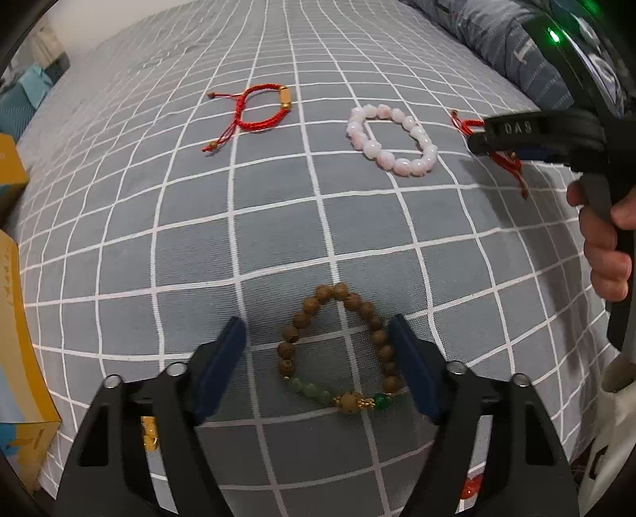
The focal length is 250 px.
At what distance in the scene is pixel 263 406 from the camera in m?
0.096

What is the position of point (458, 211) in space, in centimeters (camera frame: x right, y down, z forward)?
(9.3, -3.3, 13.8)

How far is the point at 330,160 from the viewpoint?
0.482 ft

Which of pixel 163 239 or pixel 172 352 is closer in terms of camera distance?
pixel 172 352

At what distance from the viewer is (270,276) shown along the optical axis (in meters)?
0.118

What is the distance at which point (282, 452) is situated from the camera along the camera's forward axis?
0.286ft

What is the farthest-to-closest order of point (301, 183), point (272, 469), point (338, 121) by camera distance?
point (338, 121) > point (301, 183) > point (272, 469)

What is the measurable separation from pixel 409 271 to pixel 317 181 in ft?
0.241

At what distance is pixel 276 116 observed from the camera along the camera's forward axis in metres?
0.159

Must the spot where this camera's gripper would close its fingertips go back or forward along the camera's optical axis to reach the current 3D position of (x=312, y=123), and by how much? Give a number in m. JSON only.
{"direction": "forward", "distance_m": 0.033}

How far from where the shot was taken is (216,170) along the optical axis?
0.142 metres

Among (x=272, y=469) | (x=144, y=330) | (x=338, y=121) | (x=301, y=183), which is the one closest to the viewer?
(x=272, y=469)

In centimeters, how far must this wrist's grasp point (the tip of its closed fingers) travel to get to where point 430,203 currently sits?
10.1

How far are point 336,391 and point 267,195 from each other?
4.30 inches

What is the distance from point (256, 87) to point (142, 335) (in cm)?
21.3

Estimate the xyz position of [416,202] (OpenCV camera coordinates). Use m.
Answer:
(0.062, -0.036, 0.138)

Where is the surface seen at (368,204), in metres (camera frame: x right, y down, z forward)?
(0.030, -0.032, 0.135)

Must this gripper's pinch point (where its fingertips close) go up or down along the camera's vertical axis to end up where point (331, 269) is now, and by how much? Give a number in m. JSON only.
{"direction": "up", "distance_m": 0.031}

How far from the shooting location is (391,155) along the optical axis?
0.468ft

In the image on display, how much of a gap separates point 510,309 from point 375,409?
0.105 meters

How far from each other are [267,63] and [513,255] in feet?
1.062

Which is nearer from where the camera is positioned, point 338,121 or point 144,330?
point 144,330

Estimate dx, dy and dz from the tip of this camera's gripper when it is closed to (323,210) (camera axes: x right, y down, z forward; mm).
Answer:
(4, -63, 2)

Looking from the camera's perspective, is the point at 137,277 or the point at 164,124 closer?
the point at 137,277

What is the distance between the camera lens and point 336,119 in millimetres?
166

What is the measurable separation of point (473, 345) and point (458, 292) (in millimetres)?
31

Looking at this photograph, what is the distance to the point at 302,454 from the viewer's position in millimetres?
87
